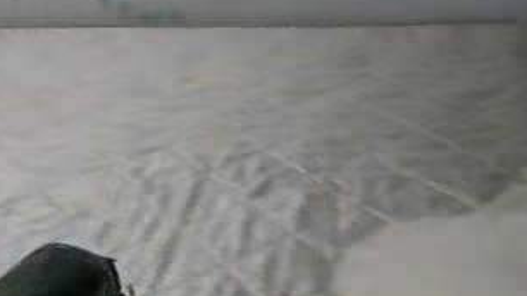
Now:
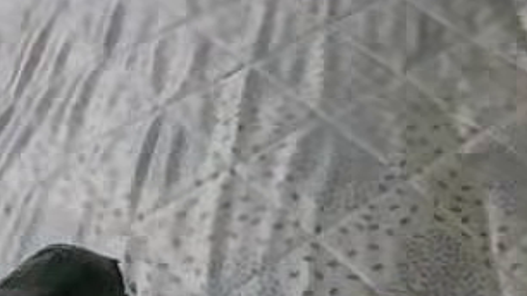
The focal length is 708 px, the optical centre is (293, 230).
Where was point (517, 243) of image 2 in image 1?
out of view
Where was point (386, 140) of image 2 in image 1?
out of view
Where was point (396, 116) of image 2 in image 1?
out of view
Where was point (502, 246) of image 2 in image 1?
out of view
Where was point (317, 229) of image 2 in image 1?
out of view
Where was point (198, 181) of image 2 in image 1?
out of view
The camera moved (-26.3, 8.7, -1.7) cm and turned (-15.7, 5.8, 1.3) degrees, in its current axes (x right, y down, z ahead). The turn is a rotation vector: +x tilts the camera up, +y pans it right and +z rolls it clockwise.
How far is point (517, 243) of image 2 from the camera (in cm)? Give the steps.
Match in image 1: out of view, so can't triangulate
Depth ≈ 55.5 cm
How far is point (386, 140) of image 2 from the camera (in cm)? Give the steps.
Match in image 1: out of view, so can't triangulate
Depth ≈ 62.0 cm
